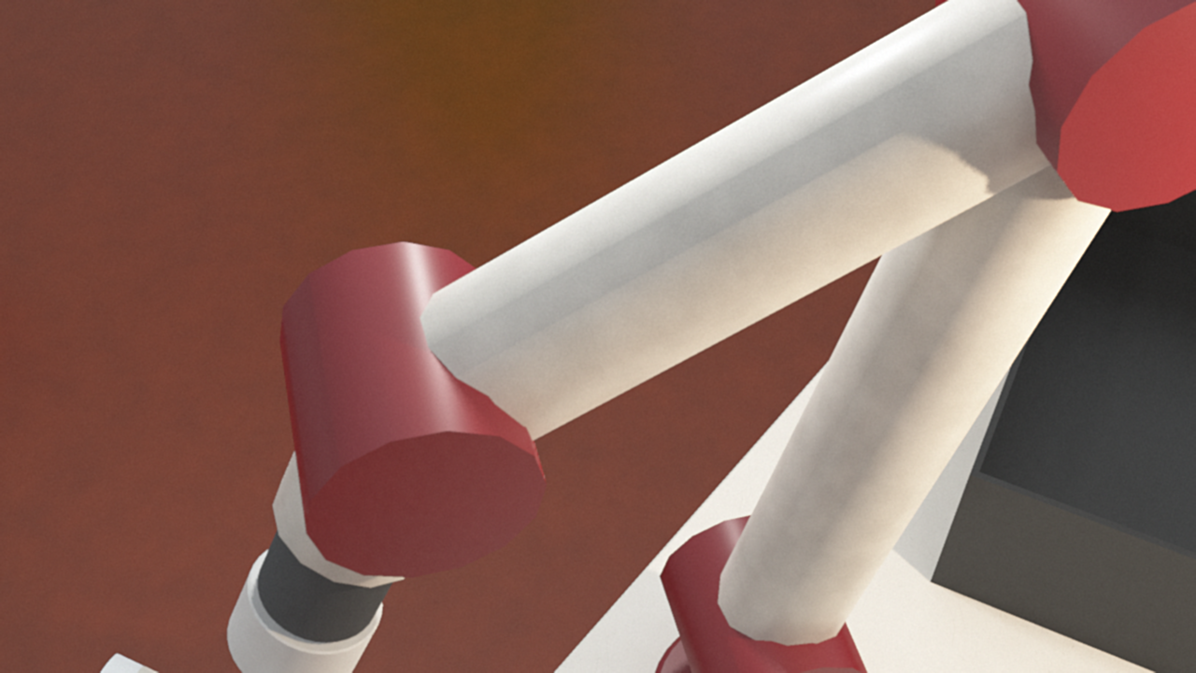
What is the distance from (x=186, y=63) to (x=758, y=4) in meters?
1.047

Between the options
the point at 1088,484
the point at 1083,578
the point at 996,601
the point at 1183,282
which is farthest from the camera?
the point at 1183,282

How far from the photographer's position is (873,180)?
44.6 centimetres

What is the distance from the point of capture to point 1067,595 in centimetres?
82.3

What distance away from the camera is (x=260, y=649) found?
1.889 feet

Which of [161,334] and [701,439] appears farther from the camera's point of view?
[161,334]

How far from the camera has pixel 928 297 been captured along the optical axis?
51.7 cm

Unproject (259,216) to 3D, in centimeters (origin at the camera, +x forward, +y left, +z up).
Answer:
(209.6, 53.3, 18.9)

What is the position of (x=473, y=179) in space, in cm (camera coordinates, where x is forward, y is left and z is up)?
(215.8, 20.2, 25.4)

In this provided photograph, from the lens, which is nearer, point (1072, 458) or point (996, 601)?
point (996, 601)

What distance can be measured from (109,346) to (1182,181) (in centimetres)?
171.4

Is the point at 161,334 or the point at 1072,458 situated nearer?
the point at 1072,458

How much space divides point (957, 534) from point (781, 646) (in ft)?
0.684

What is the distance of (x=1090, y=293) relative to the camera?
1.051 m

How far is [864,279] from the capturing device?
6.610 feet

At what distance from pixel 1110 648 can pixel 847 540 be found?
0.325 meters

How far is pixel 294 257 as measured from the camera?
6.679 feet

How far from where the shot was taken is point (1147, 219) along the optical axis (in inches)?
42.62

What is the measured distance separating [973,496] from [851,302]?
1.202 m

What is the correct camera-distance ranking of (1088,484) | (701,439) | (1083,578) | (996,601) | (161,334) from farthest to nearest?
1. (161,334)
2. (701,439)
3. (1088,484)
4. (996,601)
5. (1083,578)

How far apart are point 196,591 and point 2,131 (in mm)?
1012

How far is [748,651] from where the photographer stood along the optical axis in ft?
2.219

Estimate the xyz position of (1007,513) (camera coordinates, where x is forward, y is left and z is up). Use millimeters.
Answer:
(796, -245, -106)
